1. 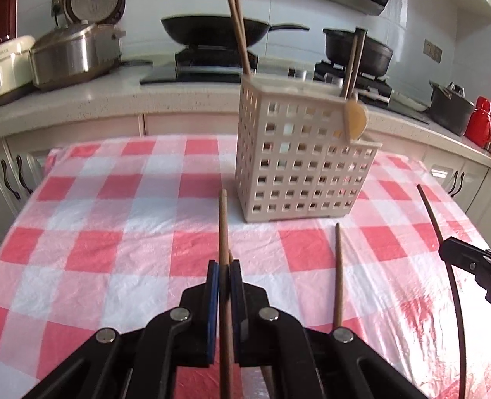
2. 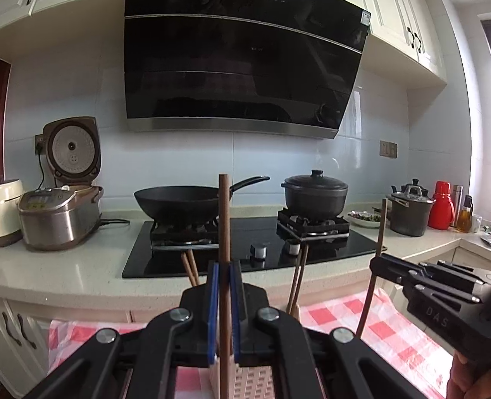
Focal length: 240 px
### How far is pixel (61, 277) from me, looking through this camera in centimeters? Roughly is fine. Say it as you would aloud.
Forty-four centimetres

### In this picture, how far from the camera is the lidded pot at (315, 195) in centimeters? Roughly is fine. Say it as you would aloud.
Seventy-six centimetres

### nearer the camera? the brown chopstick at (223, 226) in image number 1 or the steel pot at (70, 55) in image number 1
The brown chopstick

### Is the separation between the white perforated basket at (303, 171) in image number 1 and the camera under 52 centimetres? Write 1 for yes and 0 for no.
1

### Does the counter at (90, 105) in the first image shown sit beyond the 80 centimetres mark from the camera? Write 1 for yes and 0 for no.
0

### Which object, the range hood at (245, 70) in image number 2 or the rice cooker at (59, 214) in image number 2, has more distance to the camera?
The range hood

